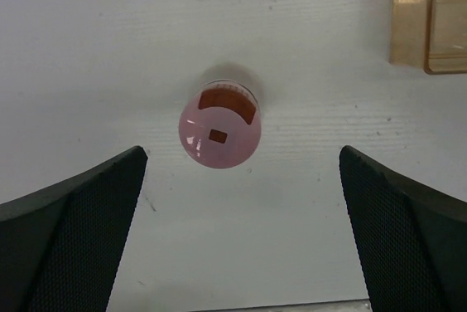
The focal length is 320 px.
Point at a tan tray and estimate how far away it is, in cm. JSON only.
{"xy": [445, 0], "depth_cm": 27.4}
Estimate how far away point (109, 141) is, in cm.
28.6
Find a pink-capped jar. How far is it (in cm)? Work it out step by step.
Location: (220, 127)
Endpoints: (179, 124), (260, 124)
Span in pixels = 260 - 179 = 81 px
Physical span ≈ 4.6 cm
Distance = focal length × physical span / span in pixels = 320 × 4.6 / 81 = 18.2 cm
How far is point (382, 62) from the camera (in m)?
0.283
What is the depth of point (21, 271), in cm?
7.4
